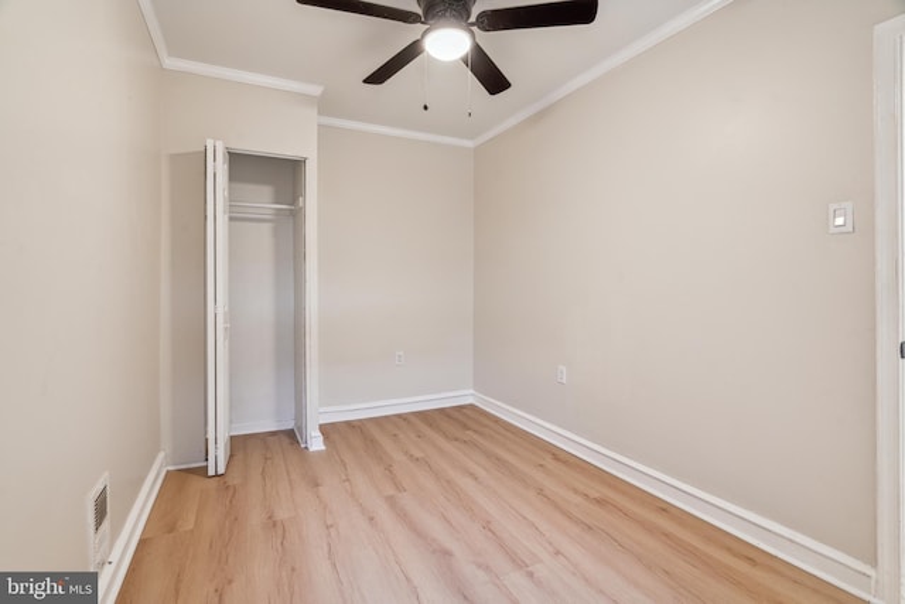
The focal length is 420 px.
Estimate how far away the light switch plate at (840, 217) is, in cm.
159.9
